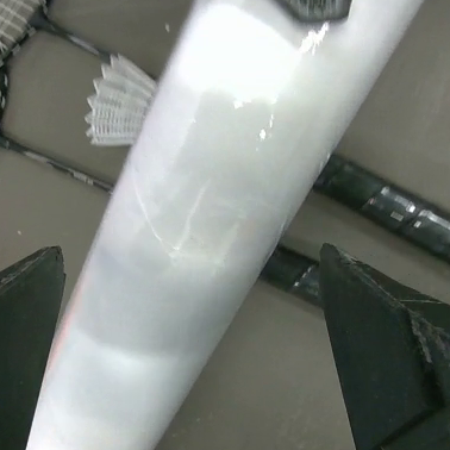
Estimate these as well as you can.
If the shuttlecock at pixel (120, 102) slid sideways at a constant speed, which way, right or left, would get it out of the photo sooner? Left.
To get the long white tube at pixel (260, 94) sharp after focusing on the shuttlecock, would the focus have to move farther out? No.
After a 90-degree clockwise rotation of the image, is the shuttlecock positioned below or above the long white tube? Above.
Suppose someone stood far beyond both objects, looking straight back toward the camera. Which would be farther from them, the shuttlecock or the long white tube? The long white tube.
